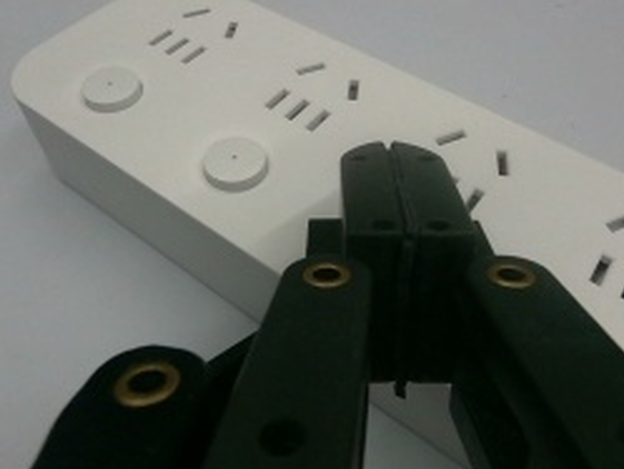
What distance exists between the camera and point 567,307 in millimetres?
69

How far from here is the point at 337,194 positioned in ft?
0.384

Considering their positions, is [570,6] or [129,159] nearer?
[129,159]

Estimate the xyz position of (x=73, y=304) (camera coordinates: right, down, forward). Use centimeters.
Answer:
(-6.0, 1.8, 14.2)

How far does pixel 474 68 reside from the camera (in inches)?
7.48

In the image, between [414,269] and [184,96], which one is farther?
[184,96]

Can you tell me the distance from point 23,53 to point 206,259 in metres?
0.128

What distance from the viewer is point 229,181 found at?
11.9cm

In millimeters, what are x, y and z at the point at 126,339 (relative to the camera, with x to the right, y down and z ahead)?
(-45, 25, 136)

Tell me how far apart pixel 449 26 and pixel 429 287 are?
0.155 metres

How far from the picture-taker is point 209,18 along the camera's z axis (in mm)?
156

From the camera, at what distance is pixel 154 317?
13.9 cm

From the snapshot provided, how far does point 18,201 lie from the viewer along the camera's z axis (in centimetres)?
16.1

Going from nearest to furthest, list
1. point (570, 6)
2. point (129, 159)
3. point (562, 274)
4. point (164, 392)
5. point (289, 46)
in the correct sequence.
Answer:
1. point (164, 392)
2. point (562, 274)
3. point (129, 159)
4. point (289, 46)
5. point (570, 6)

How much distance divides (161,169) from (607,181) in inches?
3.94

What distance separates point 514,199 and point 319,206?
0.140 feet

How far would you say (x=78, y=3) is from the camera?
21.7cm

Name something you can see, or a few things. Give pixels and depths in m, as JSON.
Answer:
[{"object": "round switch button", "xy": [236, 161], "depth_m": 0.122}]
